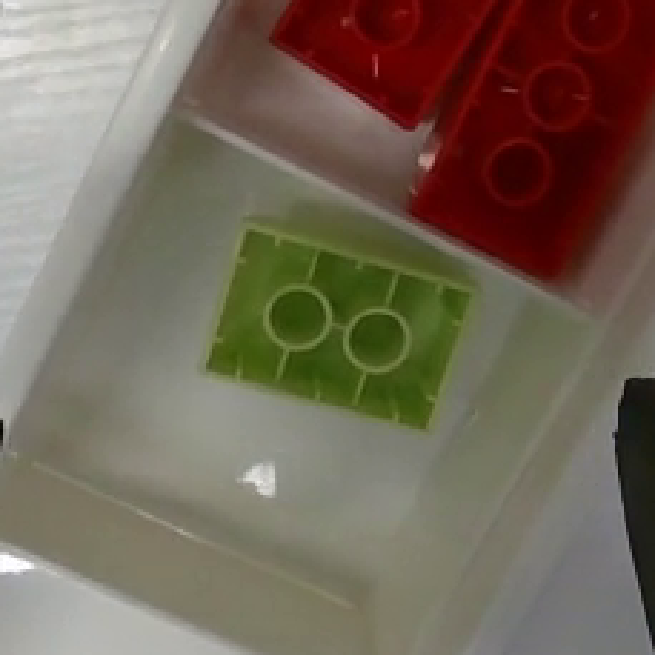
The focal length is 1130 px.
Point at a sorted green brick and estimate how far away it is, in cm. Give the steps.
Location: (324, 324)
Edges: (227, 294), (449, 361)
Apparent size = √((449 - 227)² + (361 - 294)²) = 232 px
True size ≈ 4.5 cm
Distance = focal length × true size / apparent size = 1130 × 4.5 / 232 = 21.9 cm
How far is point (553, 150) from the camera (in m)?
0.214
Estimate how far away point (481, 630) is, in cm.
19.3
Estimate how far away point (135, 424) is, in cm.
24.1
